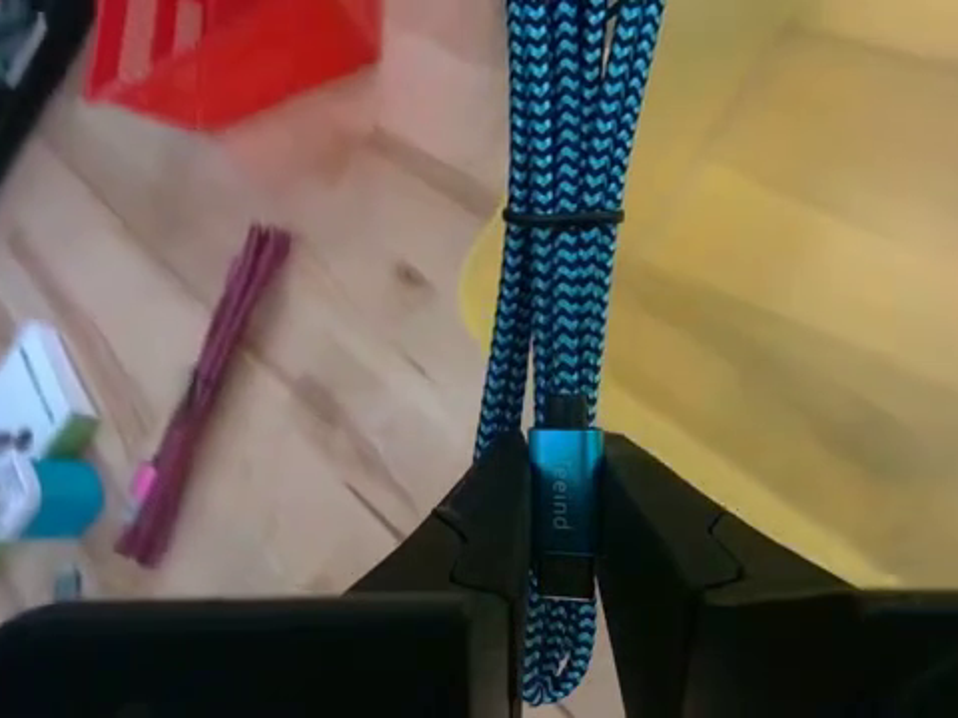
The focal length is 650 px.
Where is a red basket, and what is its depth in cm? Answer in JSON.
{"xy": [200, 60], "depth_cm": 29.3}
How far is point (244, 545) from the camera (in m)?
0.28
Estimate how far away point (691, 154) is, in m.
0.22
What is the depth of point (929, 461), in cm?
17.2
